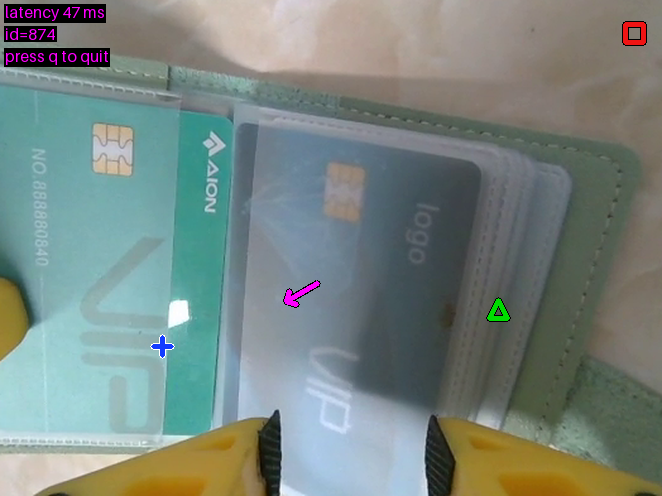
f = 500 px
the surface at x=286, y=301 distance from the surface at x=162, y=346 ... 3.8 cm
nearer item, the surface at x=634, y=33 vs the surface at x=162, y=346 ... the surface at x=634, y=33
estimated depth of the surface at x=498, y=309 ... 9.8 cm
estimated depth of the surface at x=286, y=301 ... 11.1 cm
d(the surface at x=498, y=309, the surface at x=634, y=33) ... 5.5 cm
